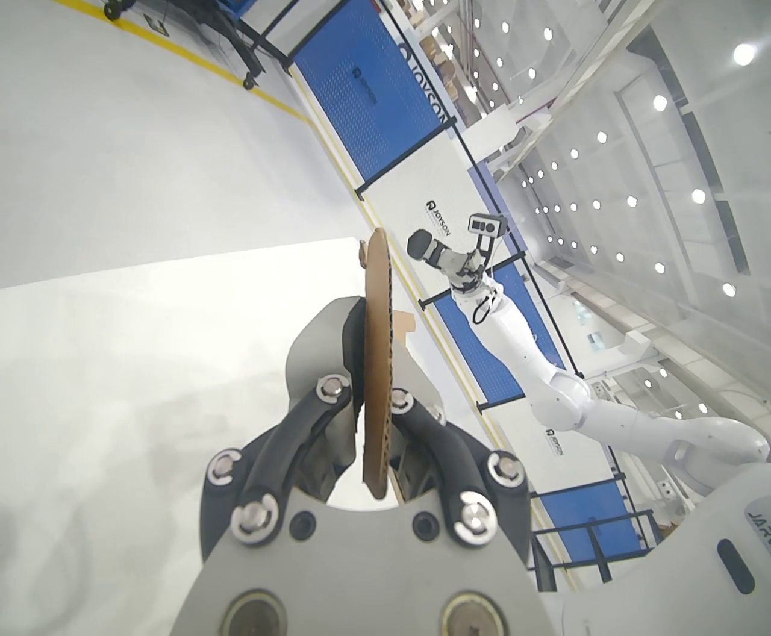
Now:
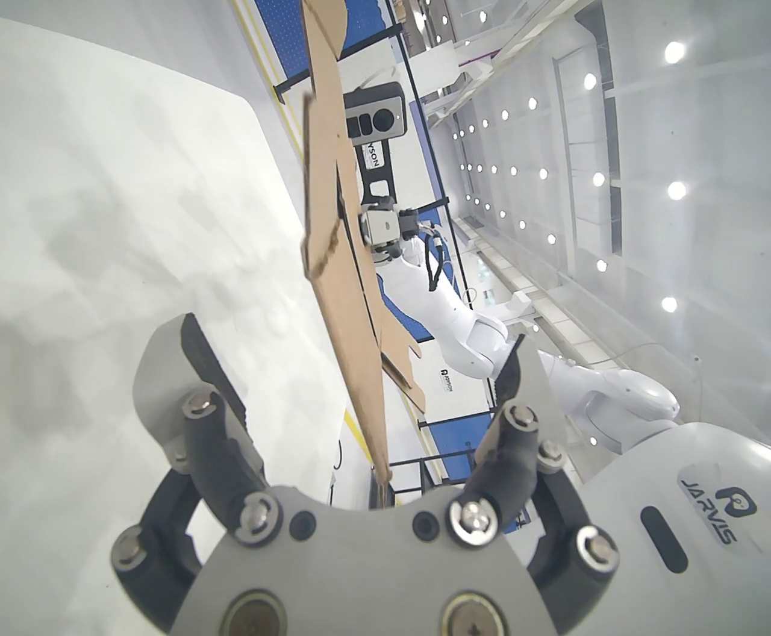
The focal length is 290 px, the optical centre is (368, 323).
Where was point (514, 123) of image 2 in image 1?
[586, 159]
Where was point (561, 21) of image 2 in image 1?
[613, 56]
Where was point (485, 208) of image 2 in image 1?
[572, 246]
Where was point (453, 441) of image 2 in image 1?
[571, 514]
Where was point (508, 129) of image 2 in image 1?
[581, 166]
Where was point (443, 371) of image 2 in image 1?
[548, 431]
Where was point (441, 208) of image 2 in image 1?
[518, 261]
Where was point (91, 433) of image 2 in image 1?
hidden
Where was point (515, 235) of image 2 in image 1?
[614, 270]
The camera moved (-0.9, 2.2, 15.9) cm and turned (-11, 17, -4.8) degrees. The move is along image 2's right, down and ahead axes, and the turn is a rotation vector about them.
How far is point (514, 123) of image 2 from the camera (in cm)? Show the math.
Same point in image 1: (586, 159)
Lens distortion: too large to triangulate
Estimated depth ~ 488.5 cm
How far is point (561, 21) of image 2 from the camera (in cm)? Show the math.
Same point in image 1: (613, 56)
Lens distortion: too large to triangulate
Estimated depth ~ 333.4 cm
